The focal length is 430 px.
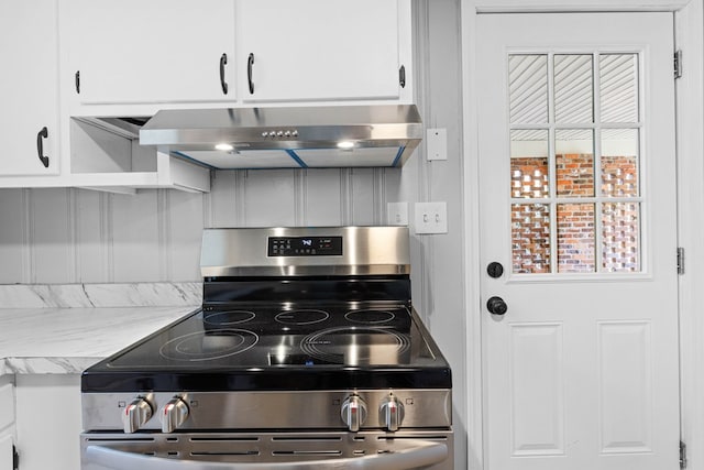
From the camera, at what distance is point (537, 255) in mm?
1734

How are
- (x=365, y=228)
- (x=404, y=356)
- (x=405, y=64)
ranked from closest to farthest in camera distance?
(x=404, y=356)
(x=405, y=64)
(x=365, y=228)

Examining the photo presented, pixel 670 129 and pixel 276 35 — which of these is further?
pixel 670 129

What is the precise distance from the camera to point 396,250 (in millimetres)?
1570

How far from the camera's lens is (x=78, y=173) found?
1.42m

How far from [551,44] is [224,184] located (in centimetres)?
141

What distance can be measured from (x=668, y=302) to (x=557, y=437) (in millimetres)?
695

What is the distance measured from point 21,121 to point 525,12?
185cm

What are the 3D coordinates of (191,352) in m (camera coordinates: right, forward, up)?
(-0.41, 1.10, -0.30)

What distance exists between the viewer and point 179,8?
4.46 ft

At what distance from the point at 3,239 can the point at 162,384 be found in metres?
1.28

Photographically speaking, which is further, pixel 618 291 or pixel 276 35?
pixel 618 291

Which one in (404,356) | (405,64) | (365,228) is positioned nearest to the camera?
(404,356)

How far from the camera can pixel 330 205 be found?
1738 mm

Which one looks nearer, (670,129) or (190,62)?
(190,62)

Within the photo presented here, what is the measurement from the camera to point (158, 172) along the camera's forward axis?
1.40 m

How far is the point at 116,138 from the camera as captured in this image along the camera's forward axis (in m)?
1.64

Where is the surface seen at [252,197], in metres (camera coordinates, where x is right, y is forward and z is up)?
(-0.40, 1.74, 0.15)

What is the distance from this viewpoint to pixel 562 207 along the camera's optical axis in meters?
1.74

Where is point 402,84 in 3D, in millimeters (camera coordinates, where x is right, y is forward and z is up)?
(155, 1342, 467)

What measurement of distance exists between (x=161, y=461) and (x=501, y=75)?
1.69 metres

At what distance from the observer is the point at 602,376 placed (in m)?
1.71

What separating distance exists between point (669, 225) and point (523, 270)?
24.0 inches
